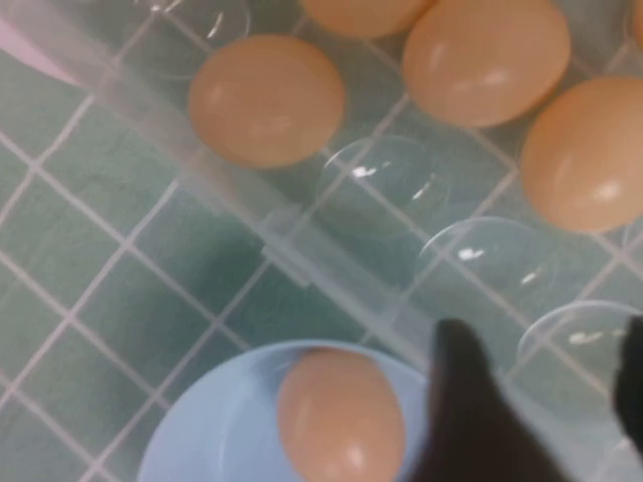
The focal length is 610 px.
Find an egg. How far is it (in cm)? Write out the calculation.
Position in the image: (340, 419)
Edge pixels: (278, 415), (402, 415)
Size in the image = 402 - 278 = 124 px
True size ~ 4.2 cm
Depth = focal length * true size / size in the image = 610 * 4.2 / 124 = 20.7 cm
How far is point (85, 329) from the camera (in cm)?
25.6
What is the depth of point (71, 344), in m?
0.26
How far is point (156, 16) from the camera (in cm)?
24.0
